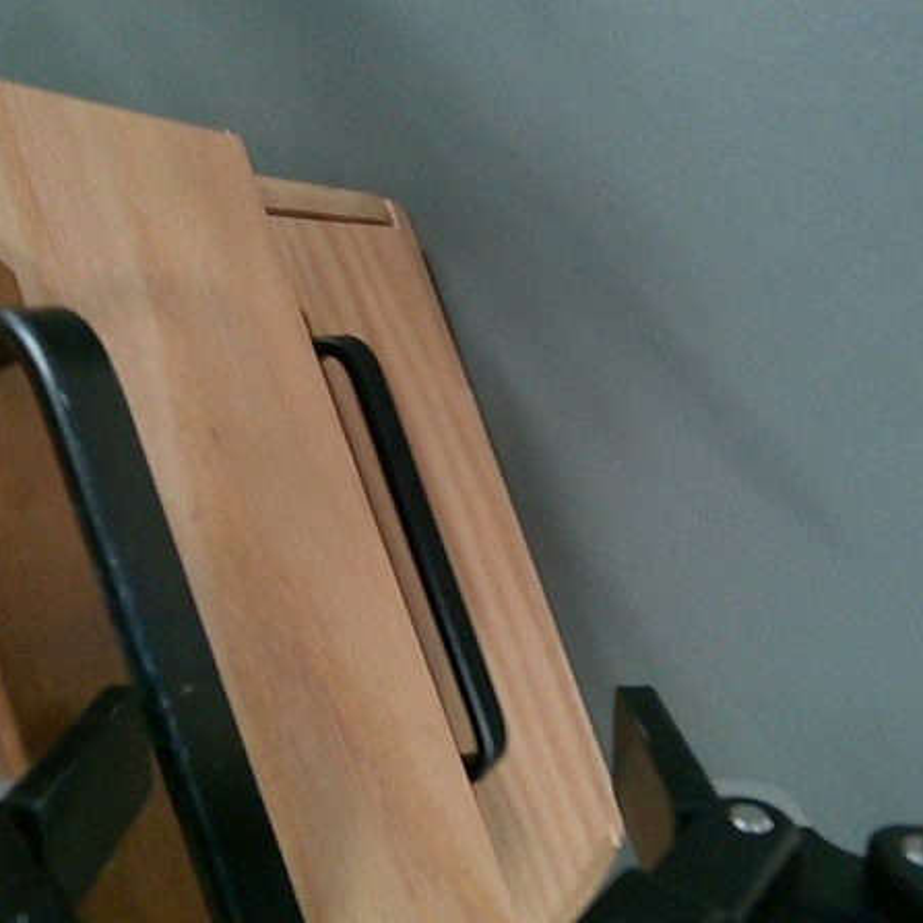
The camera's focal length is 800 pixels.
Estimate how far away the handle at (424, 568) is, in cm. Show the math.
Physical size ~ 16.0 cm
Endpoints: (340, 336), (494, 763)
Size in pixels = sqrt((494 - 340)**2 + (763 - 336)**2) = 454 px
Distance = focal length * physical size / size in pixels = 800 * 16.0 / 454 = 28.2 cm
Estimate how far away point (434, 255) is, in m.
0.395
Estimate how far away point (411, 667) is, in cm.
23.6
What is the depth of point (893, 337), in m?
0.300
